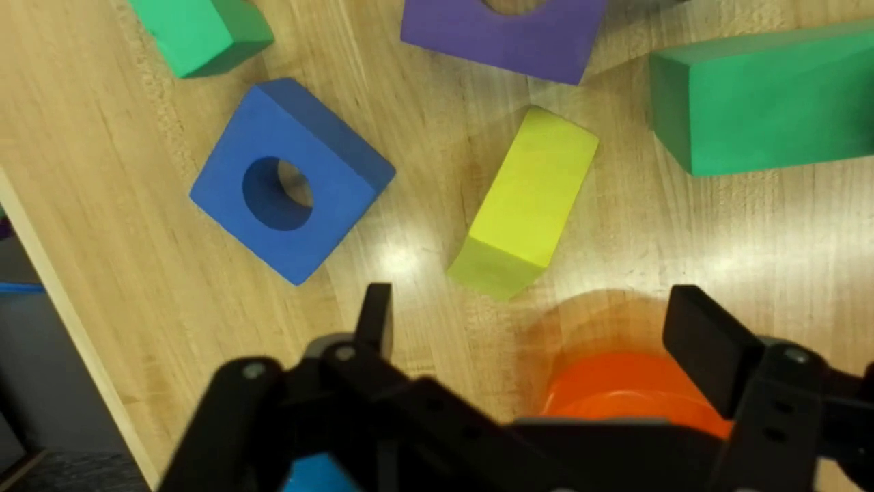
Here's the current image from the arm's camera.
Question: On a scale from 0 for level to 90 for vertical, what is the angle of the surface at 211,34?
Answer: 3°

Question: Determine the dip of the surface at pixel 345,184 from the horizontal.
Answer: 2°

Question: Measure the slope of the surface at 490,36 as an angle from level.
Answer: 1°

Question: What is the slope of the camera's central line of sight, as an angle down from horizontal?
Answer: 64°

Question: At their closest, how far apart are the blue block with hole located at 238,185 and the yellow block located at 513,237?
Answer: 4.7 cm

